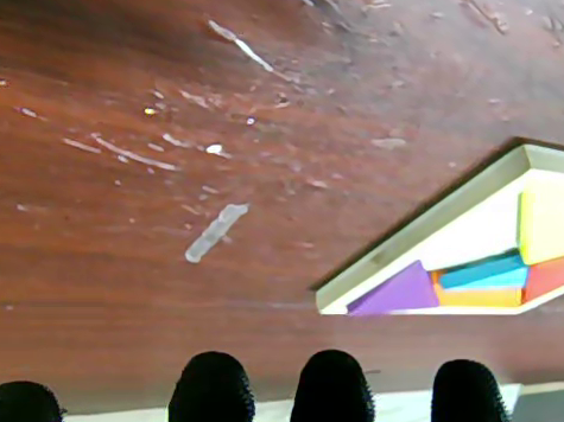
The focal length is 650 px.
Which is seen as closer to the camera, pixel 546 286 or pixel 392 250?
pixel 392 250

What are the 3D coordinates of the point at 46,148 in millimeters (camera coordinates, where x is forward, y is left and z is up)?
(203, 71, 19)

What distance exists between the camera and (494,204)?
26.9 centimetres

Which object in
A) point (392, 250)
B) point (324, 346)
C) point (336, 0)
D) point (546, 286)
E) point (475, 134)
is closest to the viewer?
point (336, 0)

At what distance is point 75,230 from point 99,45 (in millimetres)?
107

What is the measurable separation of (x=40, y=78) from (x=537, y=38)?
13.8 centimetres

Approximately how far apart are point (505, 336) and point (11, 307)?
398 millimetres

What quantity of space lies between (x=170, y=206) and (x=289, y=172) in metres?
0.05

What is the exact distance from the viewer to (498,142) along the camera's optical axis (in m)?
0.24

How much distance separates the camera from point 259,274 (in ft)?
1.08

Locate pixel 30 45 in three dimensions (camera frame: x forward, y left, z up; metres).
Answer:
(0.163, 0.061, 0.040)

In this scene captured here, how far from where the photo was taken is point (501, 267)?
0.35 meters

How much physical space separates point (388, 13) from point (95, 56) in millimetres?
76

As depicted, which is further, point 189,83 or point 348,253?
point 348,253

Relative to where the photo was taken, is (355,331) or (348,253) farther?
(355,331)

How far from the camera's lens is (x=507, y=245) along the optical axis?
32.7 centimetres

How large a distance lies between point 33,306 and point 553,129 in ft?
0.82

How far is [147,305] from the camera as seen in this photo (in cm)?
34.4

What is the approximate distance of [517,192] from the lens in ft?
0.84

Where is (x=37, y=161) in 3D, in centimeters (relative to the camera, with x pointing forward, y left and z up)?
(20.9, 7.6, 1.5)

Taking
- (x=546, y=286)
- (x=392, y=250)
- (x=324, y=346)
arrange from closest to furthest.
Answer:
(x=392, y=250), (x=546, y=286), (x=324, y=346)

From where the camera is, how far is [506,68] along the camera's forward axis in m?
0.20

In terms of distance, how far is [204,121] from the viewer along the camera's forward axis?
0.663ft
